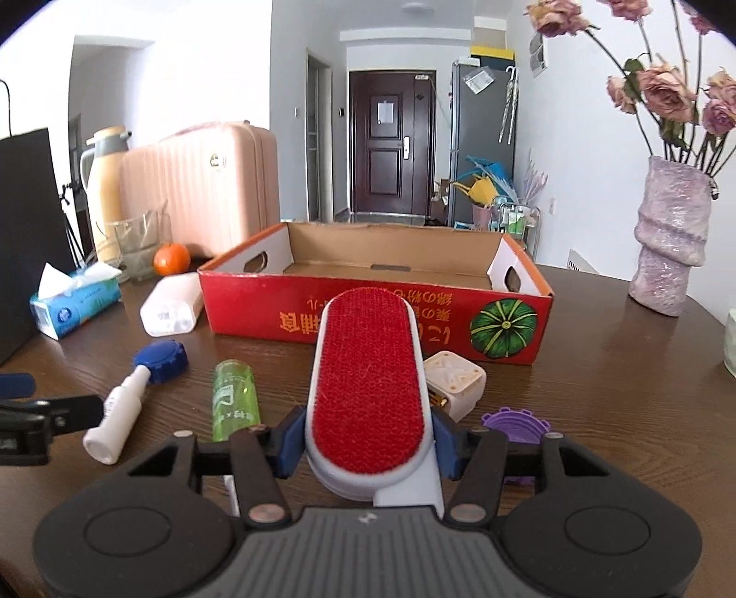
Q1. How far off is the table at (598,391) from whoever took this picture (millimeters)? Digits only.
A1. 253

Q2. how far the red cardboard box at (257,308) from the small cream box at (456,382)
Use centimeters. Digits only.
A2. 19

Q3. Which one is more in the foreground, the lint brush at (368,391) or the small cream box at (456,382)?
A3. lint brush

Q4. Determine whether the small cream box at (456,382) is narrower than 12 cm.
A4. yes

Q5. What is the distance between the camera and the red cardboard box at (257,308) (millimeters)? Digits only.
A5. 306

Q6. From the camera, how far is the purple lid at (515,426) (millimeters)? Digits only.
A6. 200

